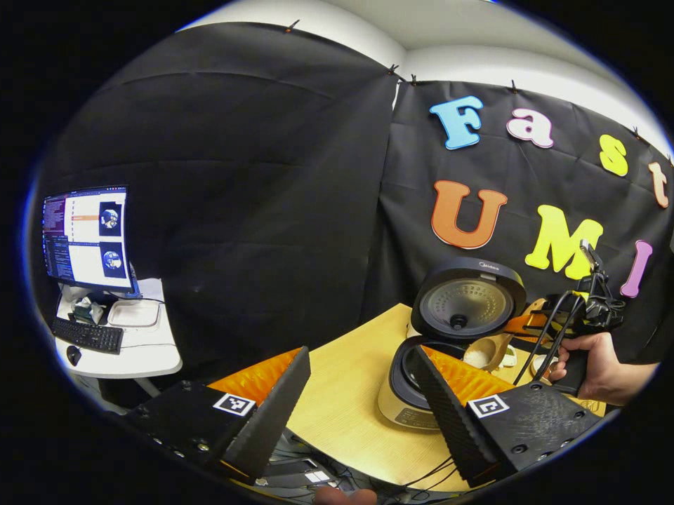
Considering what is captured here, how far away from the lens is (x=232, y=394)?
0.240ft

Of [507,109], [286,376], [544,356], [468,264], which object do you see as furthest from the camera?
[507,109]

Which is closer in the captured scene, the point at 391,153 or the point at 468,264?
the point at 468,264

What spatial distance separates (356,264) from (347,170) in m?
0.493

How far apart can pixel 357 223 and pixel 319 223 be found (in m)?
0.197

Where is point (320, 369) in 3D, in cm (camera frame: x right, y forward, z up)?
(-5.1, 48.6, -32.6)

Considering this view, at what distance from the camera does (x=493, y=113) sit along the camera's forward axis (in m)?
0.659

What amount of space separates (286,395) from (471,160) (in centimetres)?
108.2

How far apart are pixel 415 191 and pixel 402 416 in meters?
0.966

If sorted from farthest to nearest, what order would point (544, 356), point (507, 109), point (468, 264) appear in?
point (507, 109)
point (544, 356)
point (468, 264)

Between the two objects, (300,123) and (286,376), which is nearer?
(286,376)

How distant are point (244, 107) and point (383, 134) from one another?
0.670m

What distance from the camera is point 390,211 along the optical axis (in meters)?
1.009

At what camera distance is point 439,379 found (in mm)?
90

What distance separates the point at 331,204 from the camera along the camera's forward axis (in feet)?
2.927

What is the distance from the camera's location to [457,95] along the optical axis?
2.453 ft

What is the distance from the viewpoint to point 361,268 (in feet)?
3.581

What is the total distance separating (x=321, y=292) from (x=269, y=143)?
0.725 meters

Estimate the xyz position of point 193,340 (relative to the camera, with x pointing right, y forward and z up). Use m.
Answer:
(-0.576, 0.681, -0.379)

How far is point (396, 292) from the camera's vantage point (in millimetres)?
1053

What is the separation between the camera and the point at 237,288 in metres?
0.761

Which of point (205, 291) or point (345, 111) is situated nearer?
point (205, 291)

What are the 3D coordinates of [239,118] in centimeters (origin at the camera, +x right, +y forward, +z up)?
(-34.1, 56.3, 49.5)
